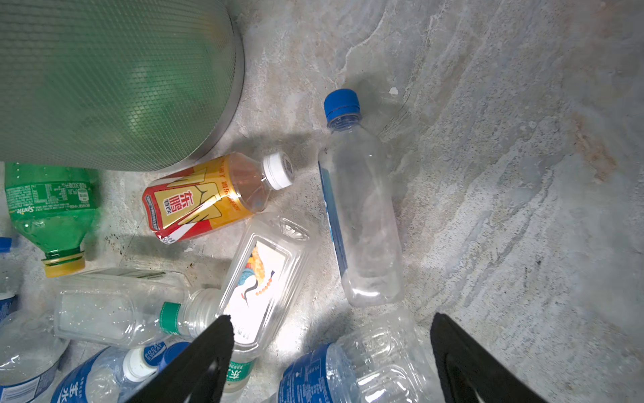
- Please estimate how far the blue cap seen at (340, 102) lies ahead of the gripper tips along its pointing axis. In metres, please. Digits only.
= 0.138
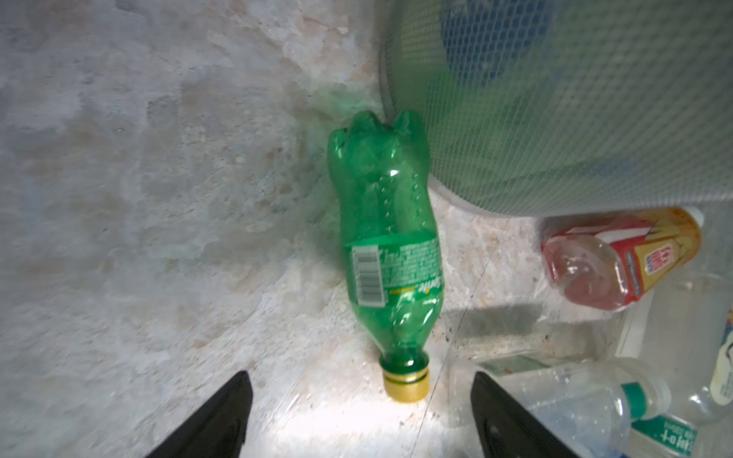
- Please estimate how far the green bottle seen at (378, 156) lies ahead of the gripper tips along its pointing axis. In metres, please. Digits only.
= 0.083
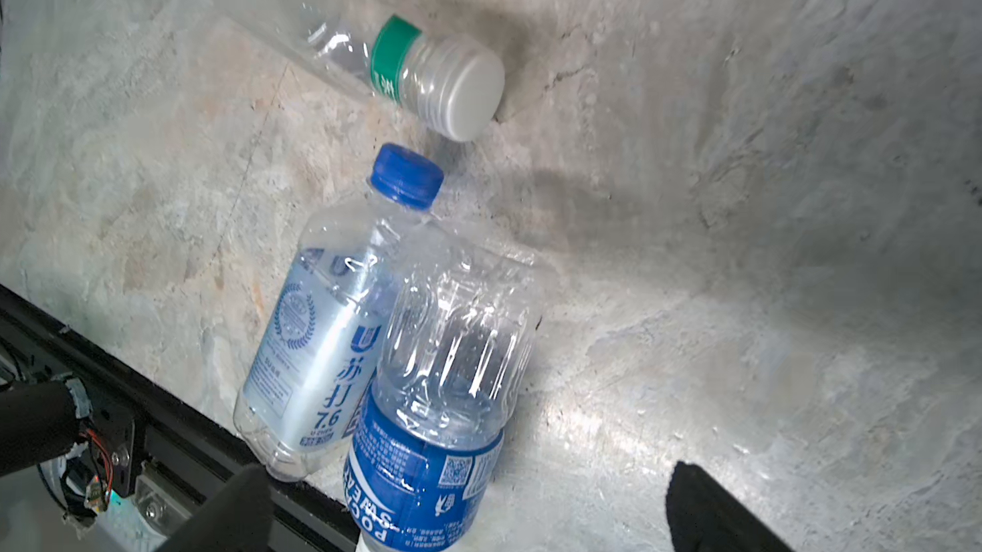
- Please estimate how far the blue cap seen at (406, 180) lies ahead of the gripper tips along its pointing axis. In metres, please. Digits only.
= 0.126
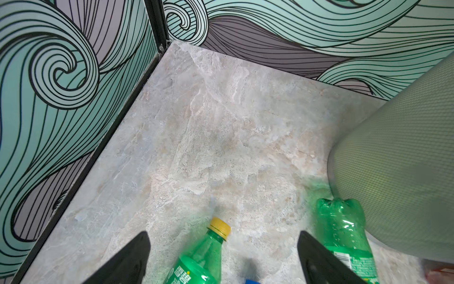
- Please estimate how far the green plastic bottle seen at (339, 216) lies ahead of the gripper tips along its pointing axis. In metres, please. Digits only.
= 0.101
